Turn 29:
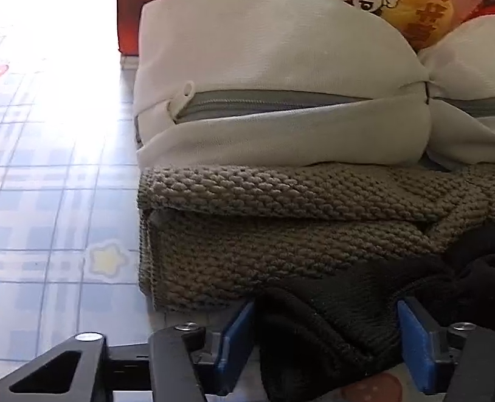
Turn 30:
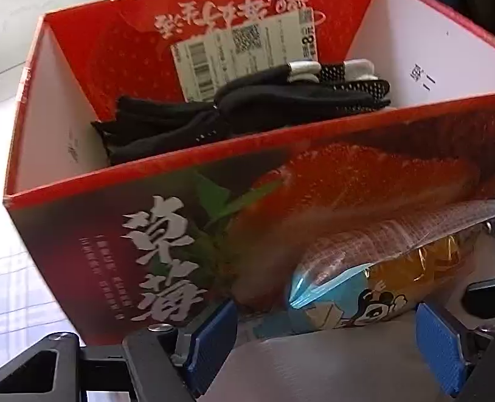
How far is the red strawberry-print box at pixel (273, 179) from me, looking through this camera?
197 millimetres.
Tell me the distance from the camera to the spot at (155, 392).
76 millimetres.
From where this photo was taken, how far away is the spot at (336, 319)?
170 millimetres.
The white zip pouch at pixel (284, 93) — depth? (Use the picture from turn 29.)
181 millimetres.
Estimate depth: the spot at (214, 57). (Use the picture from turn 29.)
195 millimetres.
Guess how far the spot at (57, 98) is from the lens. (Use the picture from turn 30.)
288 millimetres.
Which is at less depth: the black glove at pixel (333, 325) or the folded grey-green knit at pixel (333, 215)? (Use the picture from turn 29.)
The black glove.
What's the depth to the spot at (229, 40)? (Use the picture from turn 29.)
198 millimetres.
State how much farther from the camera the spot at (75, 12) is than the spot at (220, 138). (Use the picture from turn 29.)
152 millimetres.
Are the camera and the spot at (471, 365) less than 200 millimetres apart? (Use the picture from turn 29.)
Yep.
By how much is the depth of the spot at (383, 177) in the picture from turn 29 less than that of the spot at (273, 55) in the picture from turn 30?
212 millimetres.
